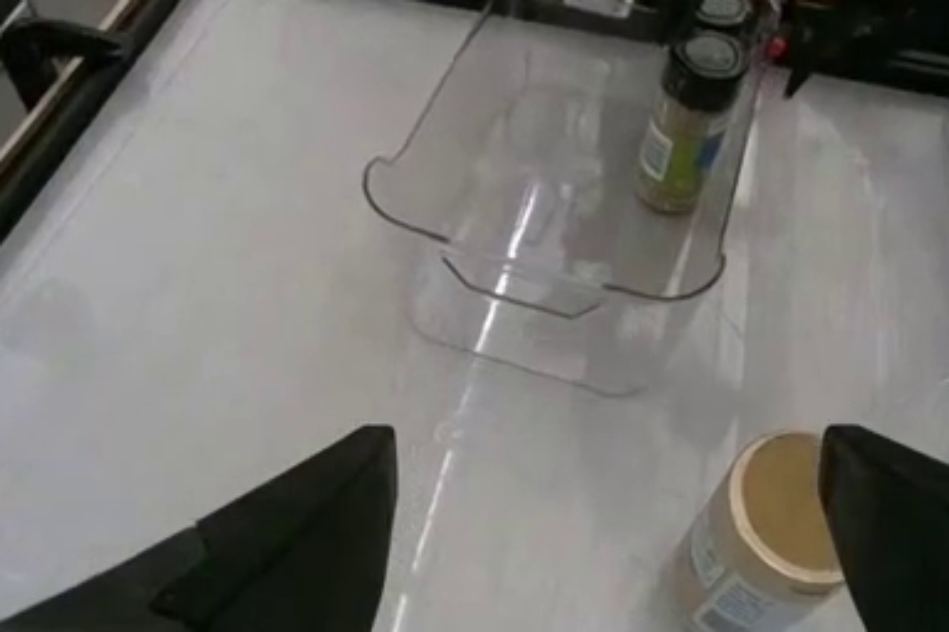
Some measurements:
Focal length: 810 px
A rangefinder aimed at the black-lidded jar @ (707, 65) accidentally measured the tan-lidded jar @ (756, 568) instead. Is the resulting reading for the black-lidded jar @ (707, 65) too high or too low?
=> too low
Where would you grab the black-lidded jar @ (707, 65), its left or right side, to pull it in toward the middle of the image?
=> left
